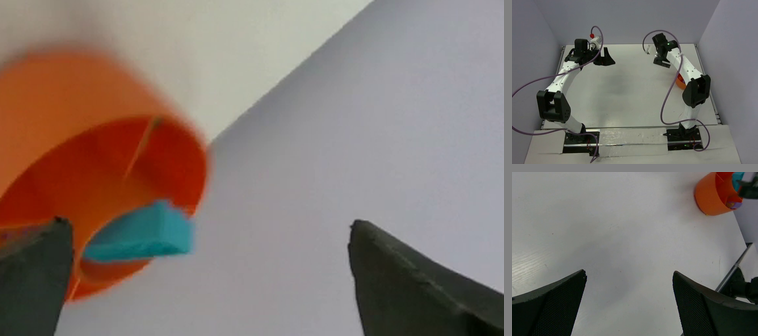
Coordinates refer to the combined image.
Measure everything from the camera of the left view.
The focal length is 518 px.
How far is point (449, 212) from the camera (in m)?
0.438
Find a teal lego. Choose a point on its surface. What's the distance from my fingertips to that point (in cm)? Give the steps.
Where the fingertips would meet: at (208, 229), depth ≈ 14.9 cm
Teal lego: at (142, 234), depth ≈ 27.9 cm
Ahead = object depth − fingertip depth = 27.9 − 14.9 = 13.0 cm
Right of the fingertips ≈ -4.1 cm
Down from the fingertips ≈ 1.9 cm
Distance = √(ahead² + right² + down²) = √(13.0² + (-4.1)² + 1.9²) = 13.8 cm
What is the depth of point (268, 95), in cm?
53.1
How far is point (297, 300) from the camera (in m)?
0.455
